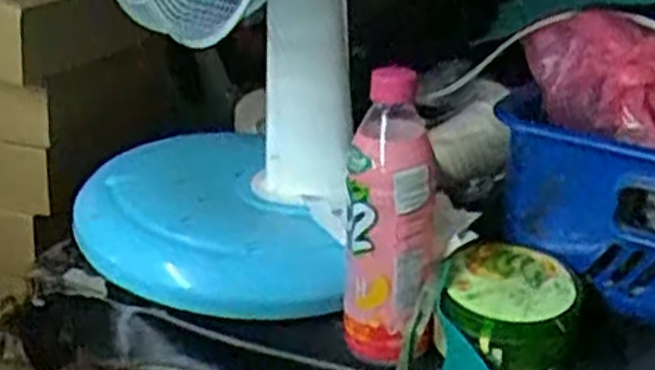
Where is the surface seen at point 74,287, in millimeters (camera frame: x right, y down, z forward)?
(-204, 82, 739)

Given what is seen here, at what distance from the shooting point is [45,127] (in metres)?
0.910

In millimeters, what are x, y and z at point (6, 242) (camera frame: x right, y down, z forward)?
(-332, 60, 943)

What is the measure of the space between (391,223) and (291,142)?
0.631 feet

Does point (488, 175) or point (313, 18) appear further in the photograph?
point (488, 175)

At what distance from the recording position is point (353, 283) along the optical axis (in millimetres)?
647

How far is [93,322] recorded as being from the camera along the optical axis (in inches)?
28.93

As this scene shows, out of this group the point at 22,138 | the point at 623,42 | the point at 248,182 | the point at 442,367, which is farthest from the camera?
the point at 22,138

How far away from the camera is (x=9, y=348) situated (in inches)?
39.88

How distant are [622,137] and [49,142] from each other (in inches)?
21.83

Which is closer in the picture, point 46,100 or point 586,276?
point 586,276

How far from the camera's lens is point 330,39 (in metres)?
0.745

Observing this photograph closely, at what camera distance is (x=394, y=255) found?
0.634 metres

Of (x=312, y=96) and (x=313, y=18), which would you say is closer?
(x=313, y=18)

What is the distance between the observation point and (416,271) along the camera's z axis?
642mm

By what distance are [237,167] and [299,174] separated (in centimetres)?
5.6

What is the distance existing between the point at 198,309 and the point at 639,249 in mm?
324

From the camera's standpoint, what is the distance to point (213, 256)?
0.708 metres

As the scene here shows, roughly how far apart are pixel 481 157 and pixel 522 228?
133 mm

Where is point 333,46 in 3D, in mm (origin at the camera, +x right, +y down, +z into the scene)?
(5, -114, 760)

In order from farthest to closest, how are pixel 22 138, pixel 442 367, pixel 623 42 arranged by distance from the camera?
pixel 22 138 > pixel 623 42 > pixel 442 367

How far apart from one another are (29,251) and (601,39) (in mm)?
599

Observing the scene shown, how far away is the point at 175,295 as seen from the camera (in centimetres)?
70.5
